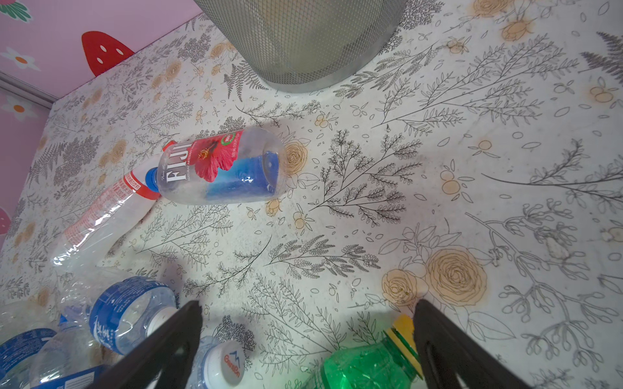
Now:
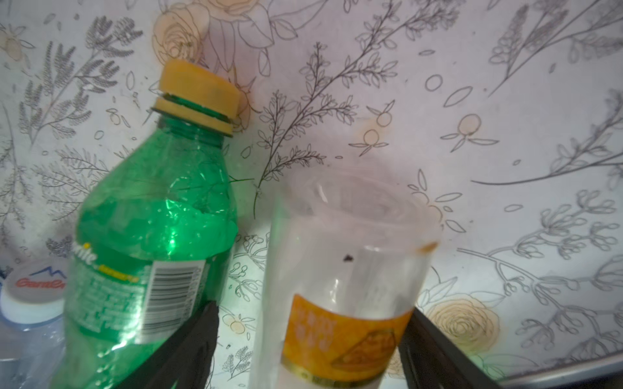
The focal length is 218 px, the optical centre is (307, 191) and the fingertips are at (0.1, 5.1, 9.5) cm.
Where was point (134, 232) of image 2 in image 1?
out of view
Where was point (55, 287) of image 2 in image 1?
[235, 372]
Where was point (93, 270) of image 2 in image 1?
out of view
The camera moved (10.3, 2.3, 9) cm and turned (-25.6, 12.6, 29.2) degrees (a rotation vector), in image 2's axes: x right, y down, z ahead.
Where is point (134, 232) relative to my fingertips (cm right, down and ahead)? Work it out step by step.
In image 1: out of view, so can't triangulate
Depth: about 7.8 cm
Right of the camera = (x - centre x) * depth / focal length = (134 - 307) * 7.8 / 218 = -6.2 cm
Down from the camera = (y - centre y) * depth / focal length = (232 - 191) * 7.8 / 218 = 1.5 cm
From the fingertips = (right, down, depth) - fingertips = (-6.2, 1.5, 7.8) - (0.1, 5.1, 9.5) = (-6.3, -3.6, -1.7) cm
Is that point where the fingertips would close? no
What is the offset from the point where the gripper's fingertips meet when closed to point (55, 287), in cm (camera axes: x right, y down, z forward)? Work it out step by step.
In image 1: (235, 372)
Lens distortion: small
Without the rotation = (235, 372) rotated by (25.6, -12.6, -29.2) degrees = (264, 272)
Parallax in x = 264 - 55 = 209 px
Pixels from centre = 264 - 307 = -43 px
Depth = (focal length * move right - pixels from centre * move ahead) / parallax = (218 * 10.3 - (-43) * 9) / 209 = (2245.4 - (-387)) / 209 = 2632.4 / 209 = 12.6 cm
Right of the camera: about -14.6 cm
Down from the camera: about 5.2 cm
From the fingertips = (right, down, depth) - fingertips = (-14.6, 5.2, 12.6) - (0.1, 5.1, 9.5) = (-14.7, 0.1, 3.1) cm
Is that point where the fingertips would close? no
